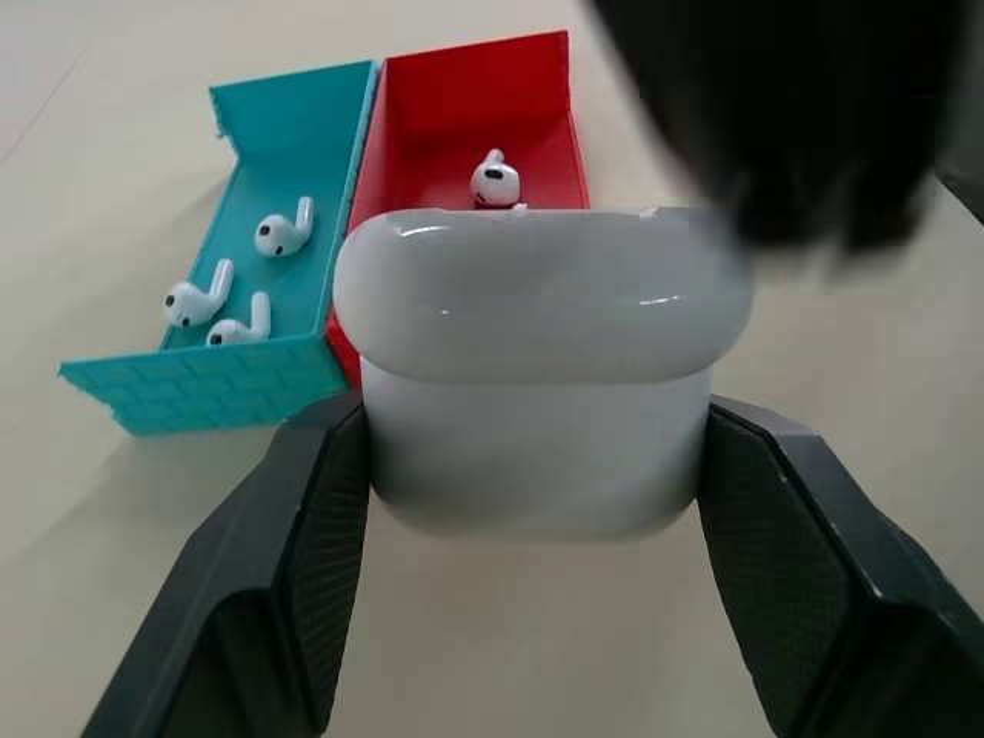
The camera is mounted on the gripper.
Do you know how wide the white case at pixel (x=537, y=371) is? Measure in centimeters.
Roughly 4.9cm
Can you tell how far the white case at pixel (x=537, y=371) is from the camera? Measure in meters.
Roughly 0.077m
